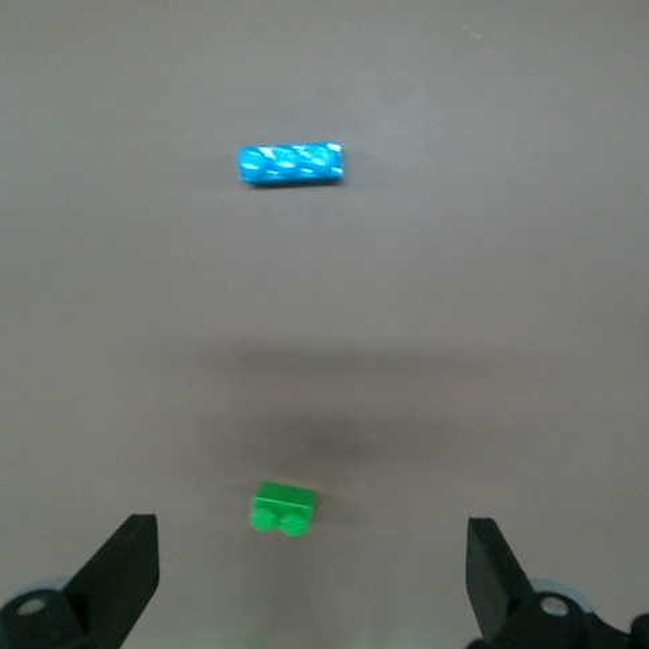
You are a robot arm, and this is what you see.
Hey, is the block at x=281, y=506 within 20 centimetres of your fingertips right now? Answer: No
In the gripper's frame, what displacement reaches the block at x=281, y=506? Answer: 6.1 centimetres to the left, then 16.0 centimetres down, then 38.3 centimetres forward
